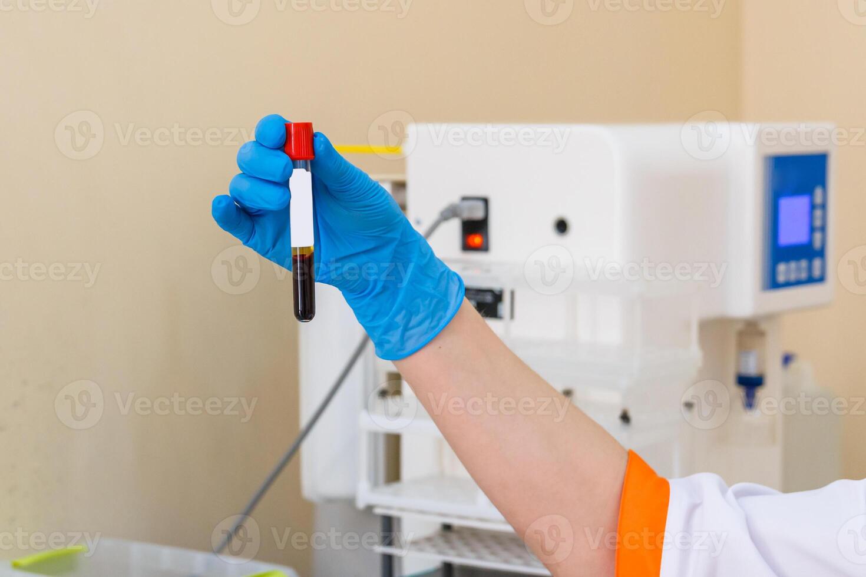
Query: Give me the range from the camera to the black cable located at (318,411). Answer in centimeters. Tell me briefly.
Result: That's 123.1 cm.
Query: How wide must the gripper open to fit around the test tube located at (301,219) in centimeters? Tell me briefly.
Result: About 1.3 cm, judging by the image.
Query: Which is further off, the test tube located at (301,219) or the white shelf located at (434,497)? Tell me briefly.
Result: I think the white shelf.
